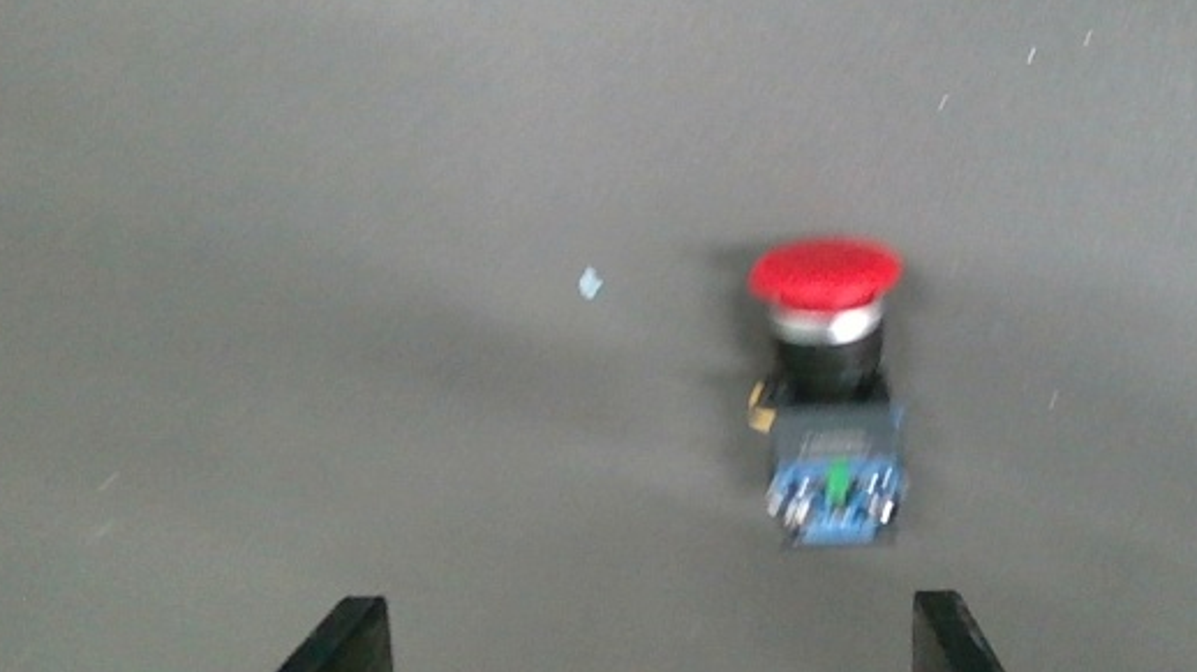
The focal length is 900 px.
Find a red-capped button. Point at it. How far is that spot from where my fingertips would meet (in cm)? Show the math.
Where the fingertips would meet: at (655, 653), depth ~ 16.4 cm
Red-capped button: at (814, 275), depth ~ 22.5 cm
Ahead = object depth - fingertip depth = 22.5 - 16.4 = 6.1 cm
Right of the fingertips ~ 3.6 cm
Down from the fingertips ~ -7.2 cm
Distance = sqrt(ahead**2 + right**2 + down**2) = sqrt(6.1**2 + 3.6**2 + (-7.2)**2) = 10.1 cm
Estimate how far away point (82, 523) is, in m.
0.296
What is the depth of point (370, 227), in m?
0.259
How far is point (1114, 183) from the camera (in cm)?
23.9
